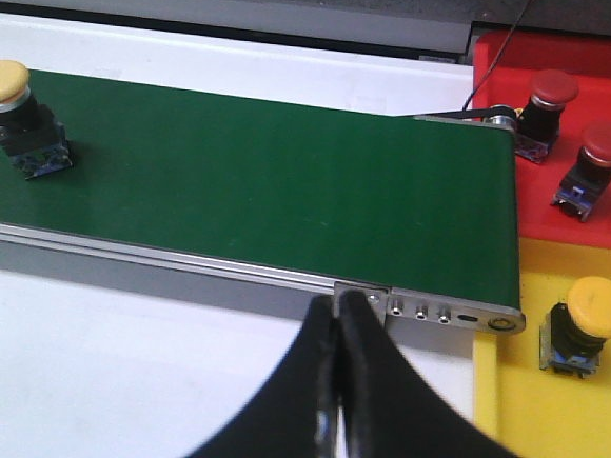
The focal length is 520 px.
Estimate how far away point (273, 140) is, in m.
0.385
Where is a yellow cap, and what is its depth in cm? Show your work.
Position in the image: (600, 307)
Endpoints: (602, 278), (602, 337)
Size in pixels = 337 - 278 = 59 px
Real size ~ 3.5 cm
Distance from the camera = focal length * real size / size in pixels = 520 * 3.5 / 59 = 30.8 cm
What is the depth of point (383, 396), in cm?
7.3
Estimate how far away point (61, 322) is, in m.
0.371
